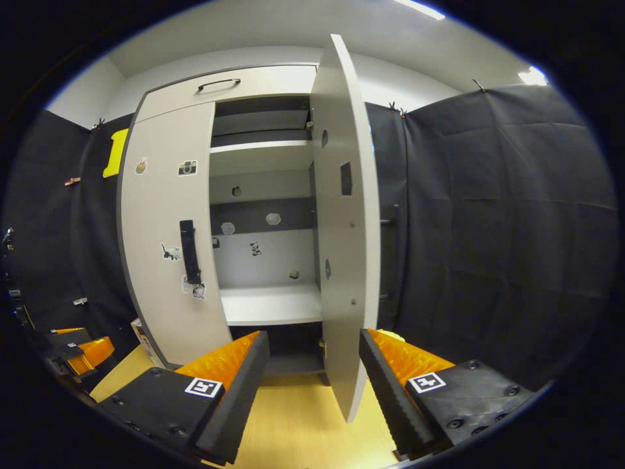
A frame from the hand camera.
How far back from the lens is point (327, 88)? Report lengths in cm. -> ~25 centimetres
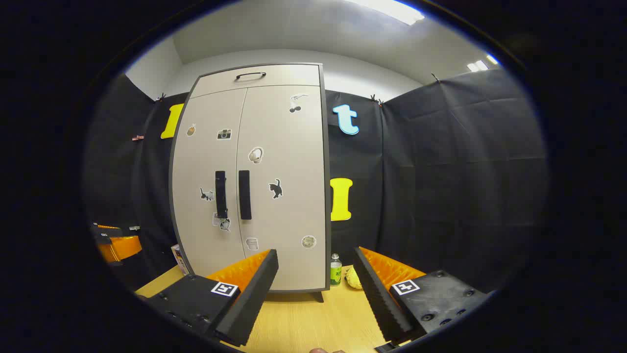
How far back from the lens is point (378, 209)? Report lengths in cm. -> ~109 centimetres
